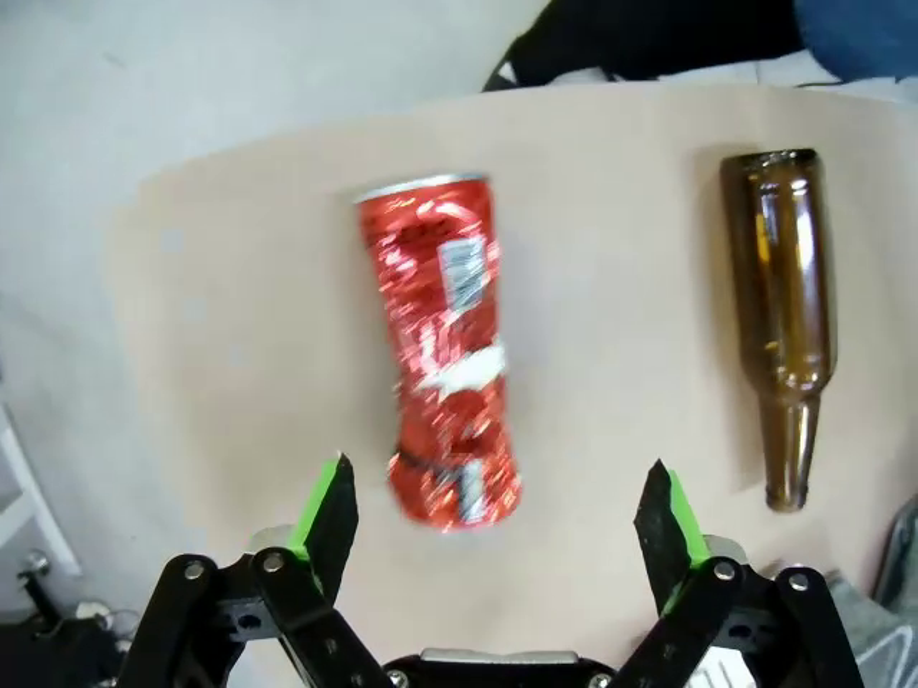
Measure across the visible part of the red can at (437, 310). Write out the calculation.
True size ≈ 12.7 cm
Opposite edges: (423, 180), (462, 526)
Size in pixels = √((462 - 423)² + (526 - 180)²) = 348 px
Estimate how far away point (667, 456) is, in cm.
26.1
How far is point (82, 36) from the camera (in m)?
0.824
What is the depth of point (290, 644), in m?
0.082
